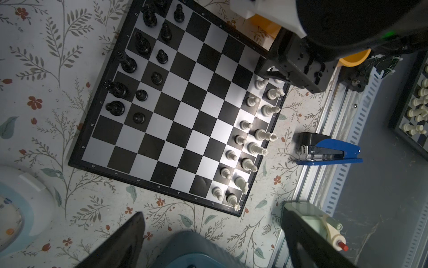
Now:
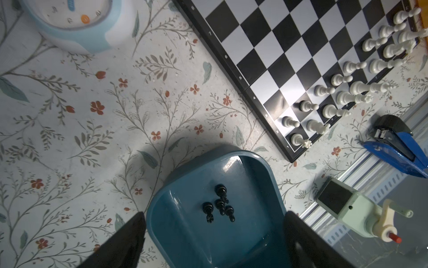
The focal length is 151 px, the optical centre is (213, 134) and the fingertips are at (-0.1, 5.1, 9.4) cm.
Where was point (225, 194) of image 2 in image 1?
out of view
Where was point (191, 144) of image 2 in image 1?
[148, 250]
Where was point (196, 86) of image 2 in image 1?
[129, 207]
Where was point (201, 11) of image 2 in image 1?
[101, 163]
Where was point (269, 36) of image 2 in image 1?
[165, 145]
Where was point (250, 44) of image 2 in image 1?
[153, 160]
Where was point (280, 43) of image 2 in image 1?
[178, 144]
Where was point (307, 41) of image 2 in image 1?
[199, 129]
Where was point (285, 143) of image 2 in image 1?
[225, 207]
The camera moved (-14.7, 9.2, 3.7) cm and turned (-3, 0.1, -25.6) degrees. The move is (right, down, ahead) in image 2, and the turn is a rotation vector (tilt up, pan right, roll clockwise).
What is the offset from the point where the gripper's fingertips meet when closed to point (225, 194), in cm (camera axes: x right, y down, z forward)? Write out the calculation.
Same point in image 1: out of view, so can't triangulate
Depth ~ 24.3 cm
Right of the camera ~ 1.8 cm
Down from the camera ~ 9.1 cm
Offset = (right, down, depth) - fingertips = (1.8, 9.1, 24.3) - (-0.1, 5.1, 9.4) = (1.9, 4.0, 14.9) cm
Between the fingers? no
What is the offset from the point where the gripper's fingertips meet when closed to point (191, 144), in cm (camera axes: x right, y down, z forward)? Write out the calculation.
Same point in image 1: (148, 250)
Lens distortion: small
Without the rotation = (148, 250) rotated by (3, -0.1, 25.6) degrees = (109, 201)
Shift in x = 109 - 191 = -82 px
Pixels from centre = 109 - 213 = -104 px
Depth = (focal length * move right - pixels from centre * move ahead) / shift = (151 * (-14.7) - (-104) * 3.7) / (-82) = (-2219.7 - (-384.8)) / (-82) = -1834.9 / (-82) = 22.4 cm
Right of the camera = (x - centre x) * depth / focal length = (191 - 213) * 22.4 / 151 = -3.3 cm
Down from the camera = (y - centre y) * depth / focal length = (144 - 134) * 22.4 / 151 = 1.5 cm
Offset = (right, down, depth) - fingertips = (-3.3, 1.5, 22.4) - (-0.1, 5.1, 9.4) = (-3.2, -3.6, 13.0) cm
Between the fingers? no
